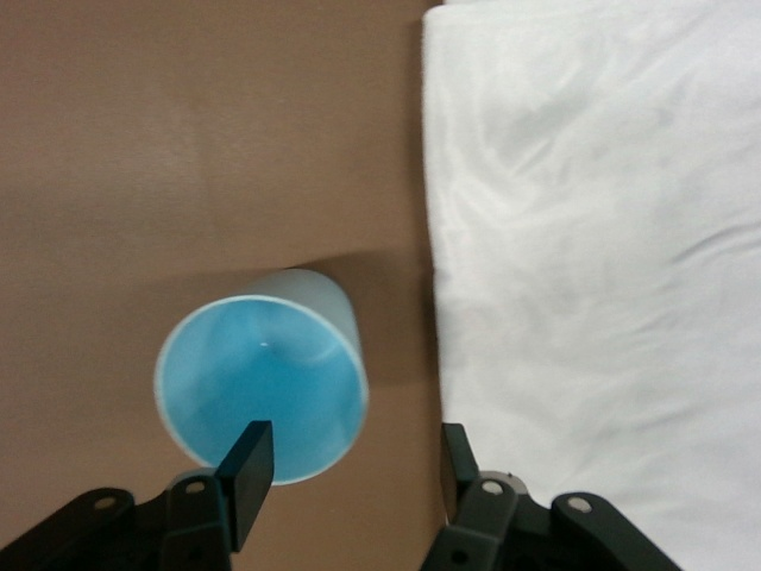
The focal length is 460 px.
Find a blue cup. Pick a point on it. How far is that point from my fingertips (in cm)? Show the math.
Where the fingertips would meet: at (355, 465), depth: about 16.4 cm
Blue cup: at (270, 351), depth: about 24.7 cm
Forward = object depth - fingertip depth = 24.7 - 16.4 = 8.3 cm
Right of the fingertips: about -5.1 cm
Down from the fingertips: about -3.0 cm
Distance = sqrt(forward^2 + right^2 + down^2) = sqrt(8.3^2 + (-5.1)^2 + (-3.0)^2) = 10.2 cm
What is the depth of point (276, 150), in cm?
22.1
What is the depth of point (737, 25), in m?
0.198
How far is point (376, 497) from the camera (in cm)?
27.7
